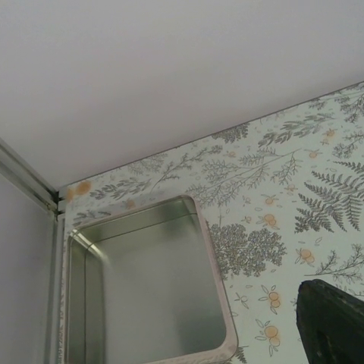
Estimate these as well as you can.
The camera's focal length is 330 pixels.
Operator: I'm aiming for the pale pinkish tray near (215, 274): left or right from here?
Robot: right
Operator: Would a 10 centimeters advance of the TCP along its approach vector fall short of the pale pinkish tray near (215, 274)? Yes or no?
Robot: yes
